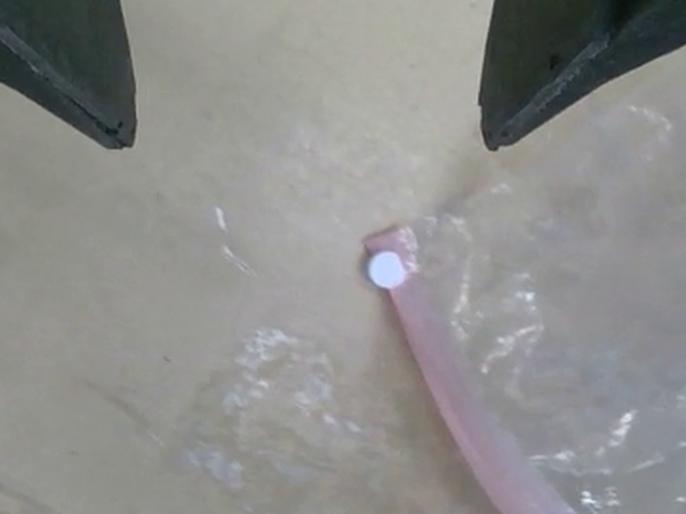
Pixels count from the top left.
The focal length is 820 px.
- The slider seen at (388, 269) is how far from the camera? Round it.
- About 14 inches.
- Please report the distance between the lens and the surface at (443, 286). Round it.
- About 15 inches.
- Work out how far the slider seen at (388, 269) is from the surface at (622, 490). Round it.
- About 7 inches.
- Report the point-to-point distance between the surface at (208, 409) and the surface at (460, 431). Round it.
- About 4 inches.
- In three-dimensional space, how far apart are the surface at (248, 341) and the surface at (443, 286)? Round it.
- About 4 inches.
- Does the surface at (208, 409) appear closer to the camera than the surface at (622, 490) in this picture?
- Yes.
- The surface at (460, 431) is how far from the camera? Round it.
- About 13 inches.
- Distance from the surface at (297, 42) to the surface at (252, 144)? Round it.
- About 2 inches.
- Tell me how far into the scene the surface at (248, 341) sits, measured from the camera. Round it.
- About 14 inches.
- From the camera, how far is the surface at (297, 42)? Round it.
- About 13 inches.
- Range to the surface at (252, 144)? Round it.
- About 13 inches.
